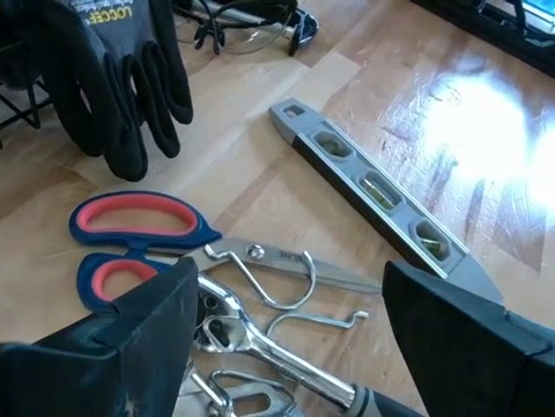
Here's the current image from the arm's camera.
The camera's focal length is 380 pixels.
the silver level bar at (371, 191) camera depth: 299 mm
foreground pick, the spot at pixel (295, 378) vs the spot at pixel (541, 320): the spot at pixel (295, 378)
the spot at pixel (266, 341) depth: 201 mm
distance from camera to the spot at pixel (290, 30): 390 mm
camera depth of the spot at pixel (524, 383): 60 mm
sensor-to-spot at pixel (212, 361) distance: 202 mm
